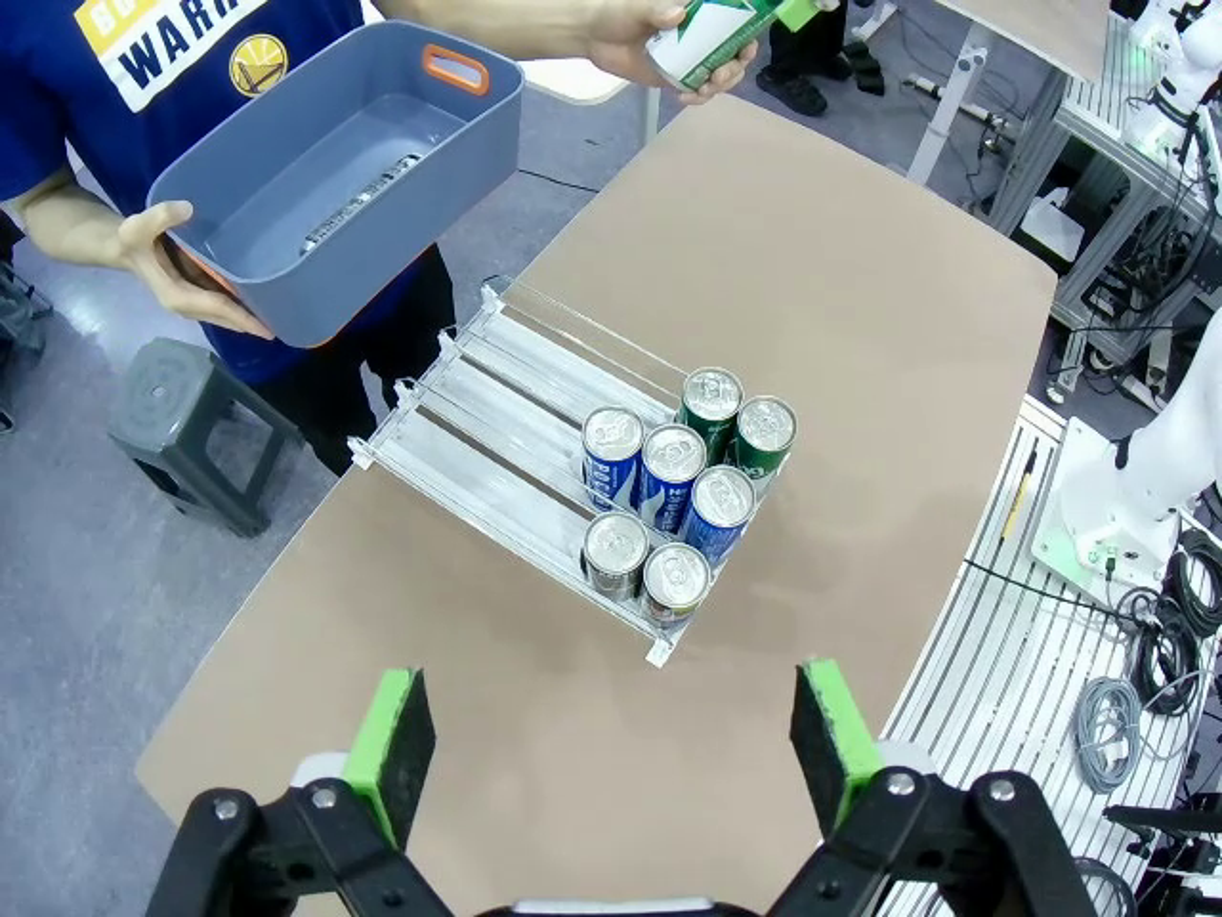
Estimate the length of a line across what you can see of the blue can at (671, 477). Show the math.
Physical span ≈ 4.1 cm
Edge pixels: (642, 471), (692, 483)
Span in pixels = sqrt((692 - 642)^2 + (483 - 471)^2) = 51 px
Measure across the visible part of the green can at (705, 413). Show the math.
Physical span ≈ 4.6 cm
Edge pixels: (681, 407), (734, 422)
Span in pixels = sqrt((734 - 681)^2 + (422 - 407)^2) = 55 px
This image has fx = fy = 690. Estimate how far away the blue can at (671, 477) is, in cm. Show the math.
Depth = focal length * physical span / span in pixels = 690 * 4.1 / 51 = 55.5 cm
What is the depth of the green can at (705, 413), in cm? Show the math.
Depth = focal length * physical span / span in pixels = 690 * 4.6 / 55 = 57.7 cm
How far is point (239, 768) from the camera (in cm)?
56.6
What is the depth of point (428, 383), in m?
0.72
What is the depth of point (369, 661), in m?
0.61
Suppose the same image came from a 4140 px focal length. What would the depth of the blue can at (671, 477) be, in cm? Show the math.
Depth = focal length * physical span / span in pixels = 4140 * 4.1 / 51 = 332.8 cm
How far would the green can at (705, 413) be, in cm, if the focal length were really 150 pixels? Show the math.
Depth = focal length * physical span / span in pixels = 150 * 4.6 / 55 = 12.5 cm
